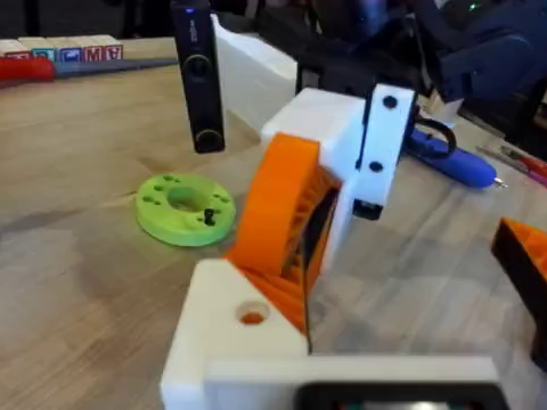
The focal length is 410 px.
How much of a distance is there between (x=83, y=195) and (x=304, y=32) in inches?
23.69

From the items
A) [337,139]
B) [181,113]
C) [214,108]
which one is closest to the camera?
[337,139]

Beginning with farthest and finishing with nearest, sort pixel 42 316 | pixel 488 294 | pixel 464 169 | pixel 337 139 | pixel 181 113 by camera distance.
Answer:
pixel 464 169, pixel 181 113, pixel 488 294, pixel 42 316, pixel 337 139

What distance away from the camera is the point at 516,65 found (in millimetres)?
259

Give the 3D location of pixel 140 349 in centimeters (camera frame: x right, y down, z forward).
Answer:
(-8.9, 9.8, 28.8)

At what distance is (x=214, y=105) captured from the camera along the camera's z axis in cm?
33.1

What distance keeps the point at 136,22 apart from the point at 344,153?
296.7 cm

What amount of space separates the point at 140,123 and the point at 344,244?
0.28 m

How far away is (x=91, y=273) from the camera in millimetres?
325

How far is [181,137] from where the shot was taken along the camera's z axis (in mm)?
509

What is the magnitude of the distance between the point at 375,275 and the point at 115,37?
9.627ft

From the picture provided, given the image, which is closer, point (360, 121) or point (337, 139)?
point (337, 139)

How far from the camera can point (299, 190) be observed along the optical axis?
14.1 cm

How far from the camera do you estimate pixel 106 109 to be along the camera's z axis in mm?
511

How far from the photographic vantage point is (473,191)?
24.42 inches

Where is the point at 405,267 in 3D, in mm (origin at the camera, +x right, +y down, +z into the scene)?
(141, 66, 432)

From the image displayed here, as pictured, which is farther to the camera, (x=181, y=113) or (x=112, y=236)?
(x=181, y=113)

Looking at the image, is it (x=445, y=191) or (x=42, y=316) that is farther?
(x=445, y=191)

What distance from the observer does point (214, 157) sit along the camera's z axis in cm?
49.6

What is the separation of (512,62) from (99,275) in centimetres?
32.8

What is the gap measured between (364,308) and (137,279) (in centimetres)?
19.5

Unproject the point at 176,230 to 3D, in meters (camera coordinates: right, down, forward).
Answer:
(-0.082, 0.022, 0.360)

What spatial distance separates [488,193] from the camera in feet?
2.08
